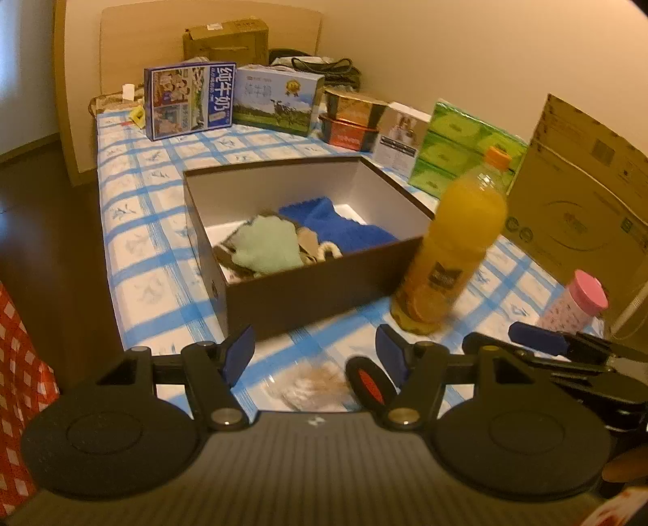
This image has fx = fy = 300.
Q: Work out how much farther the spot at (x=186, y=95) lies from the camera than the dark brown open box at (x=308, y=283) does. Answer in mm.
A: 415 millimeters.
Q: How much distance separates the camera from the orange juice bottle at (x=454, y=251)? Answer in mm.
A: 331 millimeters.
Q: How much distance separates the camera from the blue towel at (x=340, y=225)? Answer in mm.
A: 563 millimeters.
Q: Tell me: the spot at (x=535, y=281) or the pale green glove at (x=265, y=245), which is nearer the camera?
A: The pale green glove at (x=265, y=245).
